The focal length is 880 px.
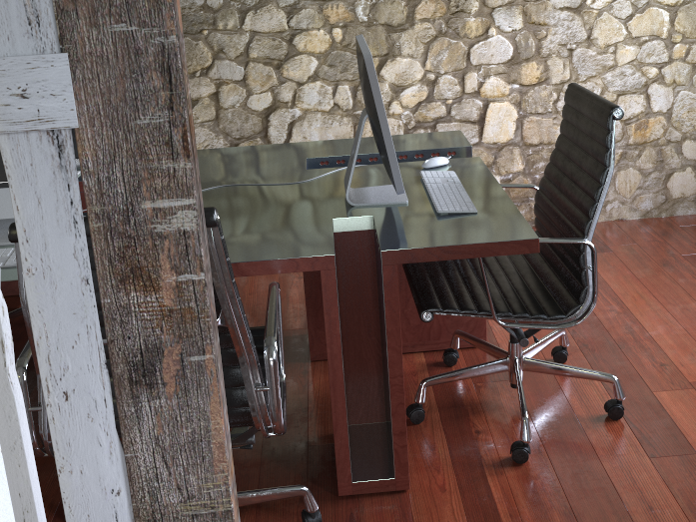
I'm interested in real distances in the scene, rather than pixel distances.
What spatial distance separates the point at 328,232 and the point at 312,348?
3.09 feet

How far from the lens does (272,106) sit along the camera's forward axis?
4.28 metres

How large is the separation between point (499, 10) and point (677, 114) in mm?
1068

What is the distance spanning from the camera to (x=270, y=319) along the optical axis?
2125 mm

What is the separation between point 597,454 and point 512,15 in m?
2.29

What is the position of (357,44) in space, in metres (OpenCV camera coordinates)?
(0.03, -0.66, 2.67)

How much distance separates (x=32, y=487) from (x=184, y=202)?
1.99 feet

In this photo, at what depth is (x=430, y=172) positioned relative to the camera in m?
2.95

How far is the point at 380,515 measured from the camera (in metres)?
2.51

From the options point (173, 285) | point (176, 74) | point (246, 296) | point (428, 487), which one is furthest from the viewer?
point (246, 296)

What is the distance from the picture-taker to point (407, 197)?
9.01 ft

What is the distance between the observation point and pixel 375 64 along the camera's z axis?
4.22 metres

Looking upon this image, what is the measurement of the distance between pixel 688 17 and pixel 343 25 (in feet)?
5.57

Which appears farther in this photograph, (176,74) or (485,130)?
(485,130)

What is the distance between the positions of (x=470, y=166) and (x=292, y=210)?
2.29ft

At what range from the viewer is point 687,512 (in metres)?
2.42

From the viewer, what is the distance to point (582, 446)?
8.95 ft

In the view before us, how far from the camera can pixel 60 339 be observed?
60.6 inches

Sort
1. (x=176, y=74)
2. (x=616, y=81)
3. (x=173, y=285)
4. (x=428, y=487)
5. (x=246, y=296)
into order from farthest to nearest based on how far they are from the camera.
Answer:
(x=616, y=81)
(x=246, y=296)
(x=428, y=487)
(x=173, y=285)
(x=176, y=74)

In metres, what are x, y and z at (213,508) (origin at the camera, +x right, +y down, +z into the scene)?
(-0.24, 0.44, 1.66)

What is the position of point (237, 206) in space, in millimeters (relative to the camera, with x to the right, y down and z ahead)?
(-347, -173, 2782)

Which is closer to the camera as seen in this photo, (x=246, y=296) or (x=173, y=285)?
(x=173, y=285)
